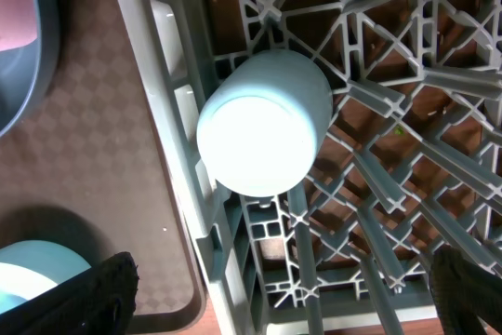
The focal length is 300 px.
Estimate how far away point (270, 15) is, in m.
0.20
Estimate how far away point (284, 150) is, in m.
0.14
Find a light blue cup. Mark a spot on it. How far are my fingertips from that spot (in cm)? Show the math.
Where the fingertips would meet: pixel (275, 277), depth ≈ 9.5 cm
Light blue cup: pixel (259, 121), depth ≈ 13.2 cm
Forward = object depth − fingertip depth = 13.2 − 9.5 = 3.7 cm
Right of the fingertips ≈ -0.7 cm
Down from the fingertips ≈ -5.4 cm
Total distance = √(forward² + right² + down²) = √(3.7² + (-0.7)² + (-5.4)²) = 6.6 cm
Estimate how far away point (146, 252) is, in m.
0.28
